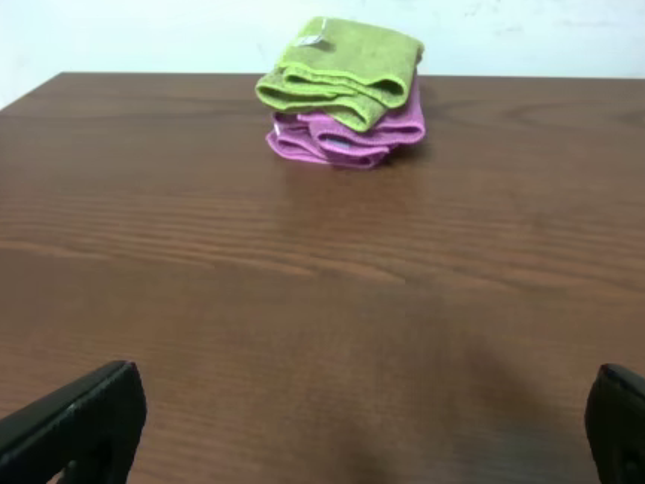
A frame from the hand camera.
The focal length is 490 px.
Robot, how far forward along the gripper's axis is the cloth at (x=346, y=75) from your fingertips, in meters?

0.339m

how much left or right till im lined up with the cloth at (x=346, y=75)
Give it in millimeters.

left 13mm

